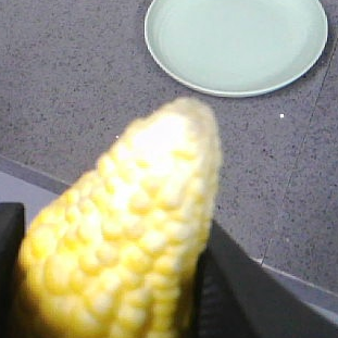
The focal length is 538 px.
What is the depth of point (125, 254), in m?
0.09
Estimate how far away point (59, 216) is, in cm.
10.2
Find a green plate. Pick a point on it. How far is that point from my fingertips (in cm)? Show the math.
Where the fingertips would meet: at (99, 242), depth ≈ 12.0 cm
Green plate: at (237, 28), depth ≈ 61.7 cm
Ahead = object depth − fingertip depth = 61.7 − 12.0 = 49.7 cm
Right of the fingertips ≈ 15.8 cm
Down from the fingertips ≈ -12.0 cm
Total distance = √(ahead² + right² + down²) = √(49.7² + 15.8² + (-12.0)²) = 53.5 cm
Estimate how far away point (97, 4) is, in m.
0.68
